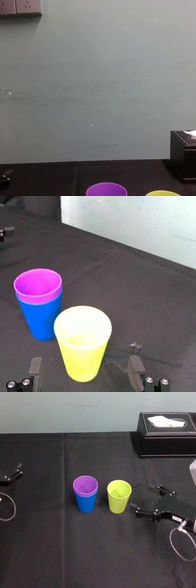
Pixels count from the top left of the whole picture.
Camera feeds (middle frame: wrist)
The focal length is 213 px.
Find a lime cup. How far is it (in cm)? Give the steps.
Pixel: (83, 341)
Edges: (67, 374), (90, 306)
Apparent size = √((90 − 67)² + (374 − 306)²) = 72 px
Physical size ≈ 9.4 cm
Distance = focal length × physical size ÷ apparent size = 213 × 9.4 ÷ 72 = 27.8 cm
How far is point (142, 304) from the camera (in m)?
0.387
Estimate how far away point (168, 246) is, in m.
0.767
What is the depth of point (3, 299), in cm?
40.5
